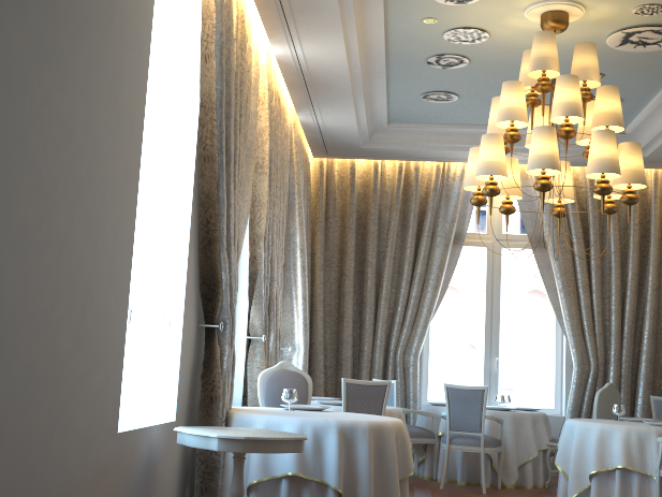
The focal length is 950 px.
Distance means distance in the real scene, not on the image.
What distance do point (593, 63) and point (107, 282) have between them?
4.96 meters

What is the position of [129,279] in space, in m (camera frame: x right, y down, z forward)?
(-1.10, 0.17, 5.17)

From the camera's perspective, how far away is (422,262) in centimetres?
1279

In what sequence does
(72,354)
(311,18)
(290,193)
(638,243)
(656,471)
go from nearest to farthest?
1. (72,354)
2. (311,18)
3. (656,471)
4. (290,193)
5. (638,243)

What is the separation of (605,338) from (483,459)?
11.0 feet

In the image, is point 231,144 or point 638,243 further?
point 638,243

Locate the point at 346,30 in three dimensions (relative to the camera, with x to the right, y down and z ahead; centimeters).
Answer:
(13, -190, 827)

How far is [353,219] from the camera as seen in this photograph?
42.6 feet

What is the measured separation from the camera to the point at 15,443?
3.70 m

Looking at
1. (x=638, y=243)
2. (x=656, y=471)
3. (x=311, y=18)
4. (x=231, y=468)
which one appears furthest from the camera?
(x=638, y=243)

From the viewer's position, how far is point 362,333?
1276cm

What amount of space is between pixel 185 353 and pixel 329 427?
1135 millimetres

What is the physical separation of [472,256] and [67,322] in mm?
16026

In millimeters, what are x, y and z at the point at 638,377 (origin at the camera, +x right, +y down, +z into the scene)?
(3916, 1635, 12444)

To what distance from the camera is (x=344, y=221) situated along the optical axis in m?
13.0

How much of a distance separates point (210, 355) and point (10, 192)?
3639mm

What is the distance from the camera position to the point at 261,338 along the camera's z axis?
9.32 meters

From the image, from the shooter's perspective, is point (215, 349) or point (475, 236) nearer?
point (215, 349)

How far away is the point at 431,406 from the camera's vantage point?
37.4 feet

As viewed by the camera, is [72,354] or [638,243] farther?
[638,243]

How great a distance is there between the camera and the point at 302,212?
11.4 metres

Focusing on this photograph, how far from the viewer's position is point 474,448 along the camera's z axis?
33.5ft

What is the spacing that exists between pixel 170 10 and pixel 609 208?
402 cm
